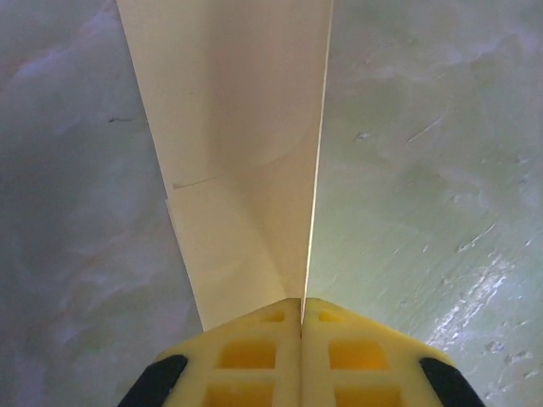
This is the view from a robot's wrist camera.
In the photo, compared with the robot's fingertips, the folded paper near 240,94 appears higher.
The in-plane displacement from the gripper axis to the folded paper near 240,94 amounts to 2.0 cm left and 3.8 cm up.
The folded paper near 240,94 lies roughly 6.5 cm from the fingertips.
